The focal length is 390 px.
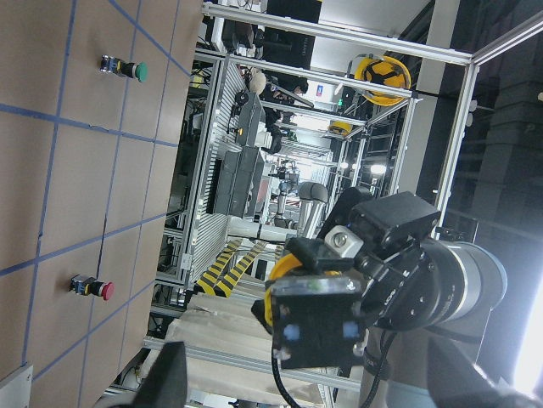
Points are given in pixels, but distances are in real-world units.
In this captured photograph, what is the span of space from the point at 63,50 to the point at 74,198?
268 mm

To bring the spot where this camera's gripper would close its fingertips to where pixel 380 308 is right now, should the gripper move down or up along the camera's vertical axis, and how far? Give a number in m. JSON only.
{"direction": "down", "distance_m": 0.023}

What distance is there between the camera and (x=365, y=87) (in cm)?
173.6

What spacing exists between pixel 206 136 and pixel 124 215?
965mm

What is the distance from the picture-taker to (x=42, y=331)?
73.4 centimetres

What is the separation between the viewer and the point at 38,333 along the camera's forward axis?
72.1 centimetres

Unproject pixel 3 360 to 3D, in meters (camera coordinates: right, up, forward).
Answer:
(-0.436, -0.250, 0.632)

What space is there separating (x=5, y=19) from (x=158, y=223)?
86.7cm

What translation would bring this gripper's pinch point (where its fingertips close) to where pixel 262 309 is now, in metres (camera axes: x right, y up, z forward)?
(-0.020, -0.016, 0.118)

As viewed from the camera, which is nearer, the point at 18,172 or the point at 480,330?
the point at 480,330

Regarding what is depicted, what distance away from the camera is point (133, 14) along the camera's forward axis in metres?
0.828

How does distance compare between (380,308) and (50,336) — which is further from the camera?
(50,336)

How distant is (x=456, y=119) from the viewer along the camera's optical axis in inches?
51.72

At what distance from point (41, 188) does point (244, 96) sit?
185.8cm

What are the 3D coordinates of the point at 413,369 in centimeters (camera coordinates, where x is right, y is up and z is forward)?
(14.2, -16.6, 39.9)

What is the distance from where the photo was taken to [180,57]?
1183 millimetres

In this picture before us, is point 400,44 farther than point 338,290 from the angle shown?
Yes

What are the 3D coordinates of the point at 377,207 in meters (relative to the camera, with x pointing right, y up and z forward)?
(0.077, -0.002, 0.294)

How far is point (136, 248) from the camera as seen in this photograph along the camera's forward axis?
3.774 ft

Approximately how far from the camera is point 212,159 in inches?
79.38

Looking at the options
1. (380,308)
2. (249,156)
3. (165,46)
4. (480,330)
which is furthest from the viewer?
(249,156)

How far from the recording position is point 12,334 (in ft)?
2.099

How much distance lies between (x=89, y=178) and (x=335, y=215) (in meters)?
0.656

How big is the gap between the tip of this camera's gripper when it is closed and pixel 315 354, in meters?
0.101

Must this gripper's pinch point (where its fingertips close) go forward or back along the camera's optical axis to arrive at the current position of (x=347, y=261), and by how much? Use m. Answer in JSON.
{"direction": "forward", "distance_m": 0.123}

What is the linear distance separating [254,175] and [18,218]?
5.745ft

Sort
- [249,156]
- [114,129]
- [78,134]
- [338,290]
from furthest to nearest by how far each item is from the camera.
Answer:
[249,156], [114,129], [78,134], [338,290]
